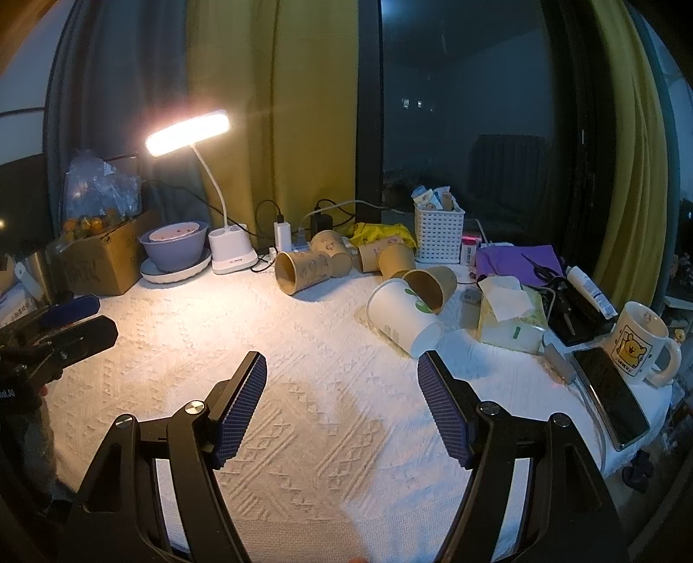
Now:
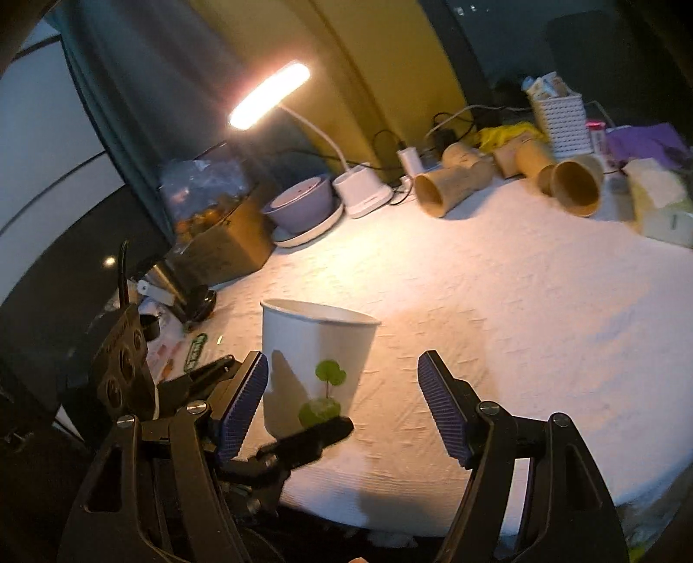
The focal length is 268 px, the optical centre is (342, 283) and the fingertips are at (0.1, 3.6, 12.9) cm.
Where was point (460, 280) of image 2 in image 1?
[289, 356]
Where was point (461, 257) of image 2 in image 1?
[296, 335]
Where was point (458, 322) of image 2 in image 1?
[279, 391]
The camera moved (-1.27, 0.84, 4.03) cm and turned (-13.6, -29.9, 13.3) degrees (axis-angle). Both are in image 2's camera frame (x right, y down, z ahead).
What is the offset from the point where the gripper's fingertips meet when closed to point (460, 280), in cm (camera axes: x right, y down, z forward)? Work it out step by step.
Same point in image 1: (289, 356)
Lens distortion: too large to triangulate
Estimated depth ≈ 27.3 cm
Right of the camera ≈ 12.9 cm
Down from the camera ≈ -0.3 cm
From the fingertips = (right, down, depth) - fingertips = (12.9, -0.3, 27.3) - (0.1, 3.6, 12.9) = (12.8, -3.9, 14.4) cm
Would the fingertips close on that exact spot? no
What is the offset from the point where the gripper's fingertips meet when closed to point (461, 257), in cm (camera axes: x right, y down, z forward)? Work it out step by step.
Same point in image 1: (296, 335)
Lens distortion: too large to triangulate
Estimated depth ≈ 30.0 cm
Right of the camera ≈ 14.3 cm
Down from the camera ≈ -3.1 cm
From the fingertips = (right, down, depth) - fingertips = (14.3, -3.1, 30.0) - (0.1, 3.6, 12.9) = (14.2, -6.7, 17.1) cm
Would the fingertips close on that exact spot? no
